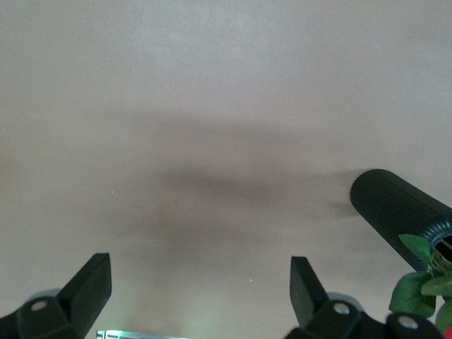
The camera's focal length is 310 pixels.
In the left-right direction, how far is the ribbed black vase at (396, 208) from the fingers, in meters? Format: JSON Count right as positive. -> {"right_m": 0.27}
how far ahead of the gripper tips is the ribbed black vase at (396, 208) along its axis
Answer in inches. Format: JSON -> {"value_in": 11}
